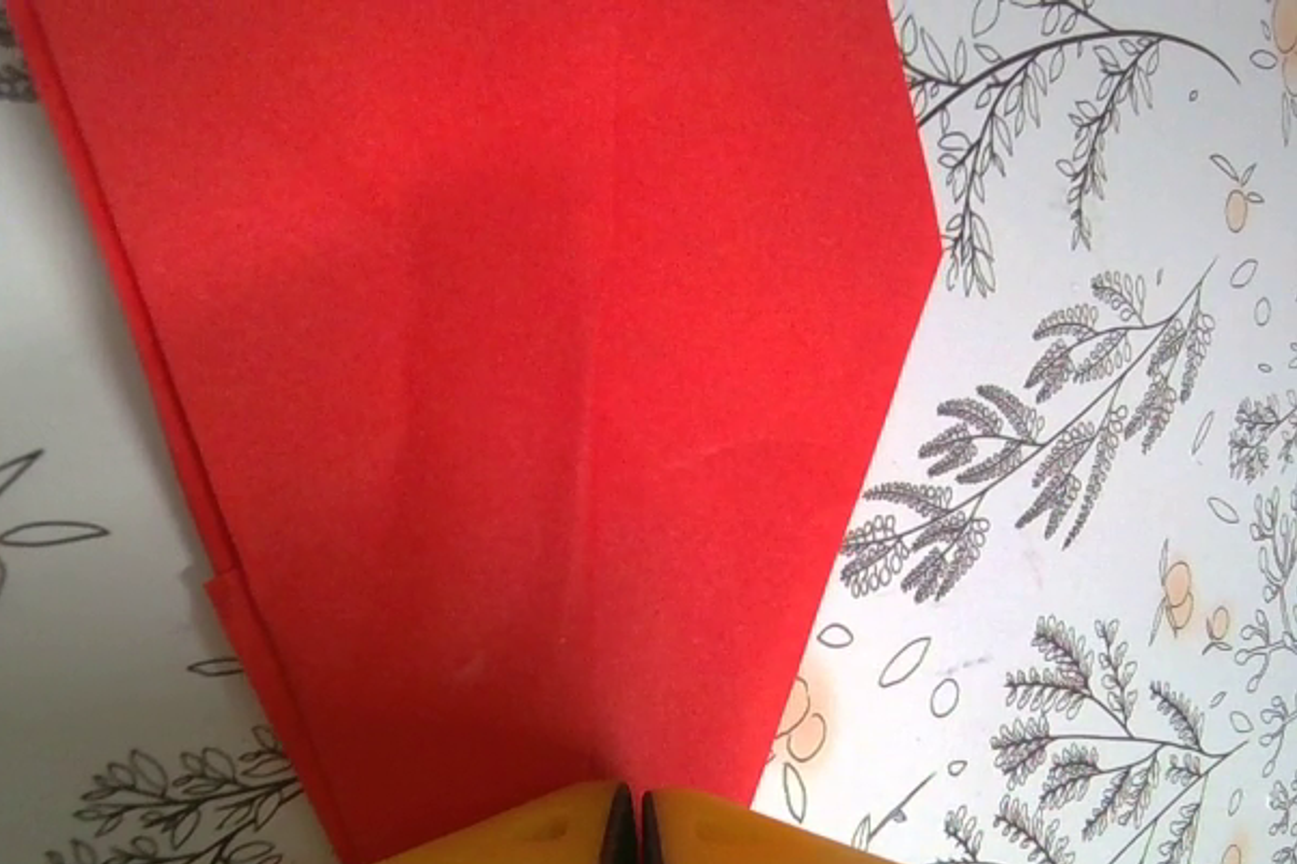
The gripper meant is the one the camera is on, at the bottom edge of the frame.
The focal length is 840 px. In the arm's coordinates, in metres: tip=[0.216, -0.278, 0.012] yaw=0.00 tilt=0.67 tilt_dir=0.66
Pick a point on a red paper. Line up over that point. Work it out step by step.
Red paper: at (526, 300)
Spot straight below the gripper: (628, 822)
Error right in the picture: about -0.012 m
Error up in the picture: about 0.057 m
Picture right, in the arm's axes = (cos(yaw), sin(yaw)) = (cos(0.00), sin(0.00)) = (1.000, 0.000)
Picture up, in the arm's axes = (-sin(yaw), cos(yaw)) = (0.000, 1.000)
Move = error right * picture right + error up * picture up = -0.012 * (1.000, 0.000) + 0.057 * (0.000, 1.000) = (-0.012, 0.057) m
Goal = tip + move = (0.216, -0.278) + (-0.012, 0.057) = (0.204, -0.221) m
Distance to move = sqrt((-0.012)^2 + 0.057^2) = 0.058 m
Lined up before moving (within 0.02 m)? 0.058 >= 0.02, so no
